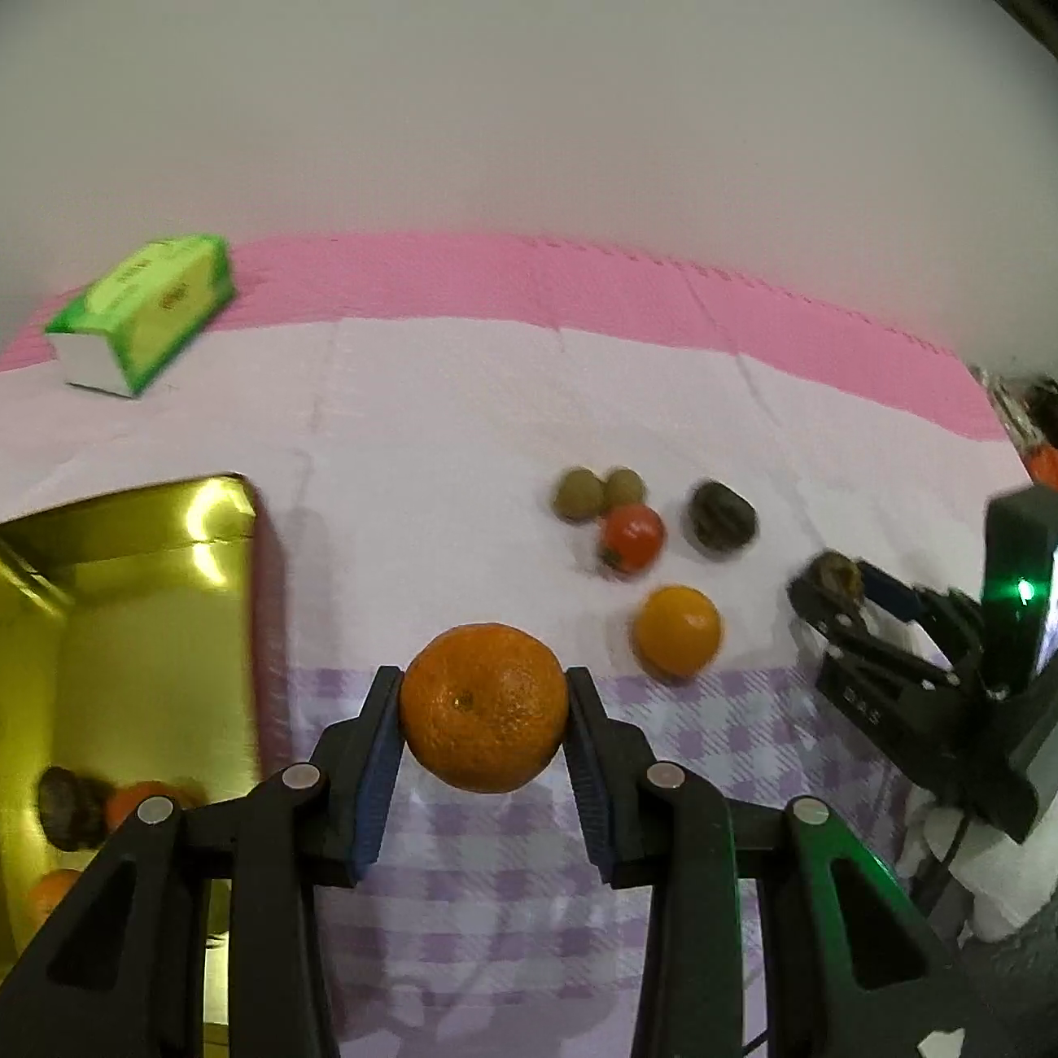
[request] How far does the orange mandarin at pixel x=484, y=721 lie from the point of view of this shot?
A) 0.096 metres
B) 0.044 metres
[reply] A
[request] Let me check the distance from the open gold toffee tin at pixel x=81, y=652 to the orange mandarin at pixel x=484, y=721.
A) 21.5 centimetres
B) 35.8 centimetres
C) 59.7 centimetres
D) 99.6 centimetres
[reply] A
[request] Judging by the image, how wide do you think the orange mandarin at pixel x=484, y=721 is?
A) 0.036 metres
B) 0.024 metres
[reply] A
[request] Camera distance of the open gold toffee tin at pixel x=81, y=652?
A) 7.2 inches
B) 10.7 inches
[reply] A
